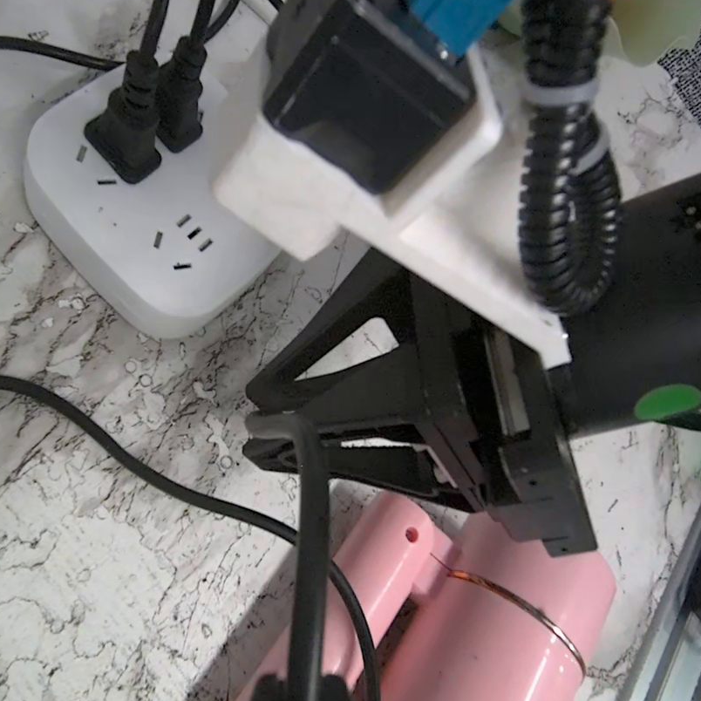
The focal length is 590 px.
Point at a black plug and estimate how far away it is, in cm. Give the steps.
Position in the image: (177, 84)
Opposite edges: (177, 152), (183, 38)
Apparent size = √((183 - 177)² + (152 - 38)²) = 114 px
Real size ≈ 4.1 cm
Depth = focal length · real size / apparent size = 590 · 4.1 / 114 = 21.2 cm
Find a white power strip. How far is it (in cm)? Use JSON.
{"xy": [166, 255], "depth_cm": 22.7}
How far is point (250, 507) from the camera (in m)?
0.248
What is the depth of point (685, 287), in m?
0.125
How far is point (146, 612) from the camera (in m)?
0.220
